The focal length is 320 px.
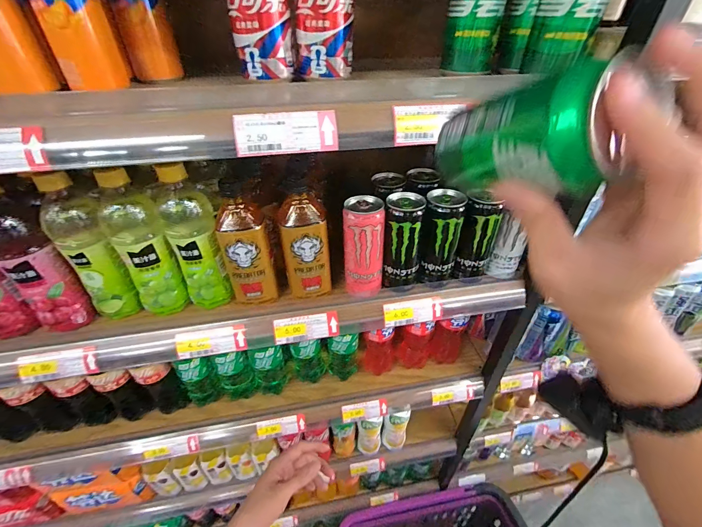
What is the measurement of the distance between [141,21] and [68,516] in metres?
1.019

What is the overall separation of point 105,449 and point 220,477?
0.932 feet

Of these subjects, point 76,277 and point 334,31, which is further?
point 76,277

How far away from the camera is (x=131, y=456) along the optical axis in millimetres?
615

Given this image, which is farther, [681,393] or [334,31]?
[334,31]

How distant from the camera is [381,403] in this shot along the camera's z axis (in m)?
0.655

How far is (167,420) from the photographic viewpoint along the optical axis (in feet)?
2.066

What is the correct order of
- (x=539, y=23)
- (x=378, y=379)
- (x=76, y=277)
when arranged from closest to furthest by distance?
1. (x=539, y=23)
2. (x=76, y=277)
3. (x=378, y=379)

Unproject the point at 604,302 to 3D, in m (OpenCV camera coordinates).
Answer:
(0.152, 0.023, 0.191)

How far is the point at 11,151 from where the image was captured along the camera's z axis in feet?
0.883

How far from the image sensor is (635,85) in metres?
0.133

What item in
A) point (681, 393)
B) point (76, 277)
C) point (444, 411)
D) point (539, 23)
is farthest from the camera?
point (444, 411)

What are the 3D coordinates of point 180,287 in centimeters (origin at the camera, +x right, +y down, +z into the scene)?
(-24.4, 3.4, 45.6)

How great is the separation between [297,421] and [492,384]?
0.425 meters

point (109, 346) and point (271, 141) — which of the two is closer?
point (271, 141)

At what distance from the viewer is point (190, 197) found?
0.415m

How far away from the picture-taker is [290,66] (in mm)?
370

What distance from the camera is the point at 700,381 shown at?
0.216 metres

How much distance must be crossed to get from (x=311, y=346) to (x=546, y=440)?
99.3 centimetres

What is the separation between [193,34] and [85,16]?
0.427 ft

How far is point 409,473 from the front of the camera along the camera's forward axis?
1008 mm

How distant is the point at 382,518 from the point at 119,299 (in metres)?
1.063

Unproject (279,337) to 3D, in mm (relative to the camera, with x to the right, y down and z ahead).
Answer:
(-104, 109, 468)
